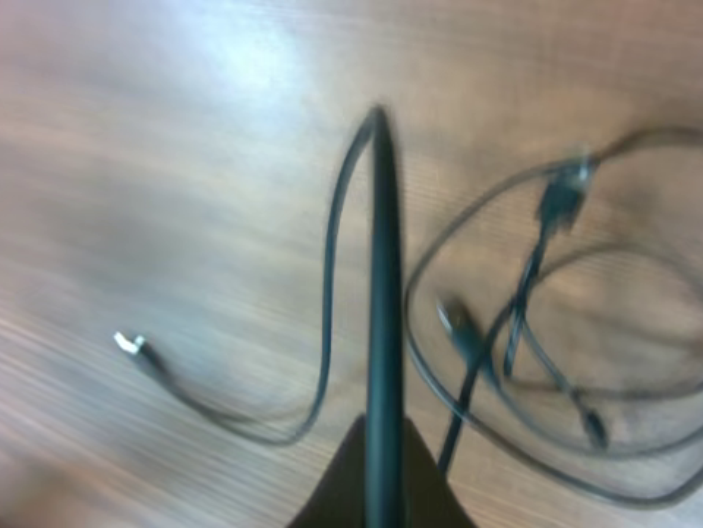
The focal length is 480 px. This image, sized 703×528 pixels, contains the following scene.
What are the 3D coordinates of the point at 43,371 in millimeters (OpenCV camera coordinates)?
(-235, 83, 379)

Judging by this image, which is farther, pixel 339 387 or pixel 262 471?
pixel 262 471

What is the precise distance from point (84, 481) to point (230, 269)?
23.8 cm

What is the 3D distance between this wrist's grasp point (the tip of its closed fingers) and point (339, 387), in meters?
0.195

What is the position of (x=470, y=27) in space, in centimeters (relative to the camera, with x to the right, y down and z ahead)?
(5.6, -11.1, 21.7)

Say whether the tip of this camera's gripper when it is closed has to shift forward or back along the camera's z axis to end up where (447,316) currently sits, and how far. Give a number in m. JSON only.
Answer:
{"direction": "forward", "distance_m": 0.157}

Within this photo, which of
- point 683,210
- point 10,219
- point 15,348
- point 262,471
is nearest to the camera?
point 683,210

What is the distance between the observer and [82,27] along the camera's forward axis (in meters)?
0.297

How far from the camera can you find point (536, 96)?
0.699 ft

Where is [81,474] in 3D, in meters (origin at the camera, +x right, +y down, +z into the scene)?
(-0.213, 0.166, 0.389)

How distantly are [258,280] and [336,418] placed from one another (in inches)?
3.78

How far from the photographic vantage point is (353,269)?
0.871 feet

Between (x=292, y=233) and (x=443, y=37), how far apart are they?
130 millimetres

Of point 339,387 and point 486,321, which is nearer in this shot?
point 486,321

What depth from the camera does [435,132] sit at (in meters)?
0.233

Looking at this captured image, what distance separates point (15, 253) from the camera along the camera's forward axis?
0.360 metres

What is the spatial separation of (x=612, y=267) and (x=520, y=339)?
57 millimetres

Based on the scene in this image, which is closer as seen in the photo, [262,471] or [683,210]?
[683,210]

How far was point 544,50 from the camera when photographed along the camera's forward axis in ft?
0.682

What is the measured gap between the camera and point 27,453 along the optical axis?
40.8 cm

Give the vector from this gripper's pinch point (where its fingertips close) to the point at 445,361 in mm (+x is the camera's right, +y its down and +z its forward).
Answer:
(45, 19, 163)

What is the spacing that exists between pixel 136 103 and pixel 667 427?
34.3 centimetres

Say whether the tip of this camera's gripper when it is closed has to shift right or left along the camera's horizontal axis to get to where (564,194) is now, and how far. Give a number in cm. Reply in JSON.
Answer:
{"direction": "right", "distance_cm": 9.4}

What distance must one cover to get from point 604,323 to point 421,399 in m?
0.106

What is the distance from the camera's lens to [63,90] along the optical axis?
313 millimetres

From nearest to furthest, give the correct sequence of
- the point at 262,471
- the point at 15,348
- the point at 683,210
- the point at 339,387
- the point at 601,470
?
the point at 683,210 < the point at 601,470 < the point at 339,387 < the point at 262,471 < the point at 15,348

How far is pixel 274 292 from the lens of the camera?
0.944 feet
